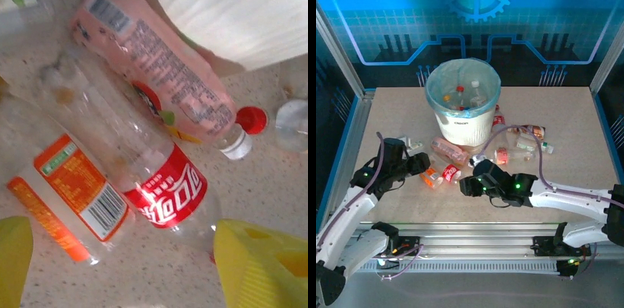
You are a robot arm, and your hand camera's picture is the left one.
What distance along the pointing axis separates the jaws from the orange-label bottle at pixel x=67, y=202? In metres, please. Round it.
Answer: 0.08 m.
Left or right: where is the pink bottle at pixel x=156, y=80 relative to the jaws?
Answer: Right.
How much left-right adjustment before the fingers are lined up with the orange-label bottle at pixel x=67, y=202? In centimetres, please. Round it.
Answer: 4 cm left.
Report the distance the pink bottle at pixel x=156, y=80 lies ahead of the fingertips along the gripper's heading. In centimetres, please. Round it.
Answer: 17 cm.
